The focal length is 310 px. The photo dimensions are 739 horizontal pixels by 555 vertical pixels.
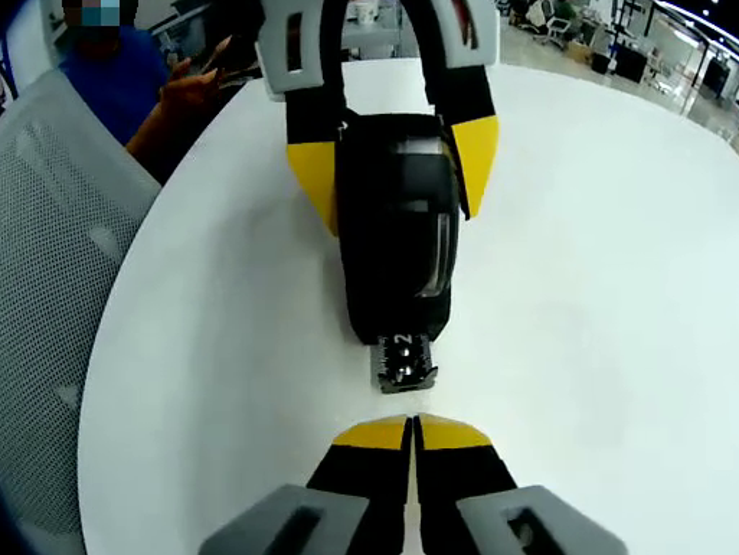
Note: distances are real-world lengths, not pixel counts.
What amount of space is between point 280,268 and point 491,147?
13.3 cm

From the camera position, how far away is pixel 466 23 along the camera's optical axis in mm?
84

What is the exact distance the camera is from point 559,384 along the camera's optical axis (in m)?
0.126

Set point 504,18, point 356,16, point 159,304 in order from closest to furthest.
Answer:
1. point 159,304
2. point 356,16
3. point 504,18

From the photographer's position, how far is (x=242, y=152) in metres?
0.261

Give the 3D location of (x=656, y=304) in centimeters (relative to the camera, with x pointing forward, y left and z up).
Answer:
(13.9, -19.4, -2.0)

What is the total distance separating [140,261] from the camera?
0.195 m

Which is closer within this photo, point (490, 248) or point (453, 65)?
point (453, 65)

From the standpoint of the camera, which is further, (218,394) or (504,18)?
(504,18)

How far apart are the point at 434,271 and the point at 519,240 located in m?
0.100

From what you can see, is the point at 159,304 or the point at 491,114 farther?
the point at 159,304

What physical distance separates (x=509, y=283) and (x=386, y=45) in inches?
35.82

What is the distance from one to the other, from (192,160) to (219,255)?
16.1cm

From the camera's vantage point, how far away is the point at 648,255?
16.1 centimetres

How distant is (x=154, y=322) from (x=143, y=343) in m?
0.017

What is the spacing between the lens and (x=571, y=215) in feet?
0.611

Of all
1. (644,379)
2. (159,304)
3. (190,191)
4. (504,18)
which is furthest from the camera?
(504,18)

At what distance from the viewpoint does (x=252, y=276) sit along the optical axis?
177 millimetres

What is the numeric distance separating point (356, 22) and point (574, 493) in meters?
1.248

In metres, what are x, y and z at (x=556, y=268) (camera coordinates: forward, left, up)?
(0.163, -0.114, 0.005)

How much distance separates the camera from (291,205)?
20.8 centimetres

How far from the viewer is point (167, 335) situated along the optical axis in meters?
0.158

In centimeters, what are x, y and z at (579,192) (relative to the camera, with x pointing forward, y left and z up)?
(20.0, -17.0, 7.0)
